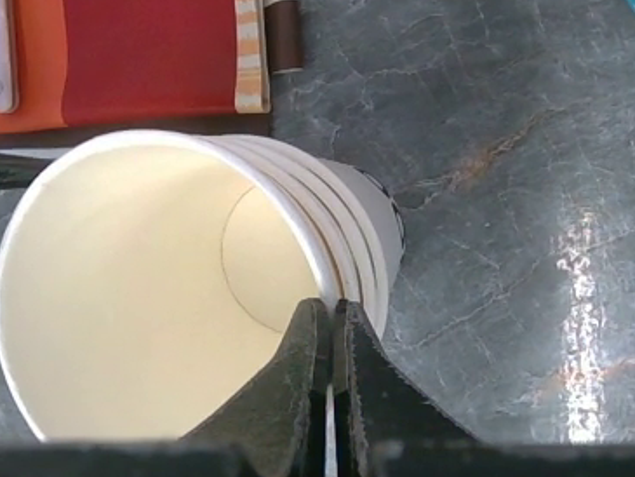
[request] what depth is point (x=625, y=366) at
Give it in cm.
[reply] ~28.1 cm.
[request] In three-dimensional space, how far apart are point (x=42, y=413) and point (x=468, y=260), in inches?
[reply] ~7.2 in.
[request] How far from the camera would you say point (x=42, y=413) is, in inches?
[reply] ~6.8 in.
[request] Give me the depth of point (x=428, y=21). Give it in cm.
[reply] ~28.1 cm.
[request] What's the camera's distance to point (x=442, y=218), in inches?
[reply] ~11.5 in.
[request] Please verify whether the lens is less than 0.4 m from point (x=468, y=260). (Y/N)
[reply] Y.
